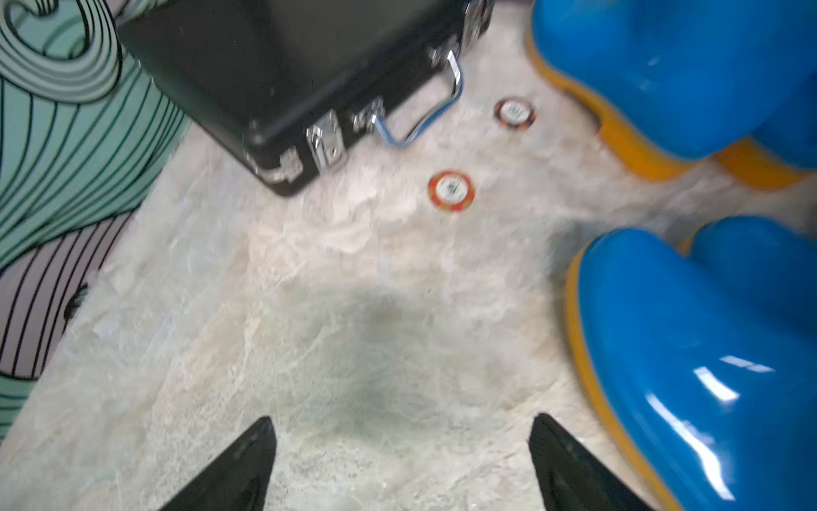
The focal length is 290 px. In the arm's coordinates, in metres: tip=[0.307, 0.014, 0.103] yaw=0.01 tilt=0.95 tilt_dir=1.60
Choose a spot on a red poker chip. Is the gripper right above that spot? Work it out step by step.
Red poker chip: pixel (452, 192)
Going straight down, the gripper lands at: (407, 421)
Gap right in the picture: about 0.041 m
Gap up in the picture: about 0.163 m
Picture right, in the arm's axes = (cos(yaw), sin(yaw)) = (cos(0.01), sin(0.01)) = (1.000, 0.010)
Picture up, in the arm's axes = (-sin(yaw), cos(yaw)) = (-0.010, 1.000)
Move = gap right * picture right + gap up * picture up = 0.041 * (1.000, 0.010) + 0.163 * (-0.010, 1.000) = (0.039, 0.163) m
Goal = tip + move = (0.307, 0.014) + (0.039, 0.163) = (0.346, 0.177) m
Distance to move = sqrt(0.039^2 + 0.163^2) = 0.168 m
Lined up (within 0.02 m)? 0.168 >= 0.02, so no
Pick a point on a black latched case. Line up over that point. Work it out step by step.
Black latched case: pixel (273, 70)
Going straight down, the gripper lands at: (407, 421)
Gap right in the picture: about -0.097 m
Gap up in the picture: about 0.220 m
Picture right, in the arm's axes = (cos(yaw), sin(yaw)) = (cos(0.01), sin(0.01)) = (1.000, 0.010)
Picture up, in the arm's axes = (-sin(yaw), cos(yaw)) = (-0.010, 1.000)
Move = gap right * picture right + gap up * picture up = -0.097 * (1.000, 0.010) + 0.220 * (-0.010, 1.000) = (-0.099, 0.219) m
Goal = tip + move = (0.307, 0.014) + (-0.099, 0.219) = (0.208, 0.233) m
Distance to move = sqrt((-0.099)^2 + 0.219^2) = 0.240 m
Lined up to begin with (within 0.02 m)? 0.240 >= 0.02, so no
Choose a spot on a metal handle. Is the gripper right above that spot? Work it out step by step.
Metal handle: pixel (372, 116)
Going straight down, the gripper lands at: (407, 421)
Gap right in the picture: about -0.026 m
Gap up in the picture: about 0.213 m
Picture right, in the arm's axes = (cos(yaw), sin(yaw)) = (cos(0.01), sin(0.01)) = (1.000, 0.010)
Picture up, in the arm's axes = (-sin(yaw), cos(yaw)) = (-0.010, 1.000)
Move = gap right * picture right + gap up * picture up = -0.026 * (1.000, 0.010) + 0.213 * (-0.010, 1.000) = (-0.028, 0.213) m
Goal = tip + move = (0.307, 0.014) + (-0.028, 0.213) = (0.279, 0.227) m
Distance to move = sqrt((-0.028)^2 + 0.213^2) = 0.215 m
Lined up (within 0.02 m)? 0.215 >= 0.02, so no
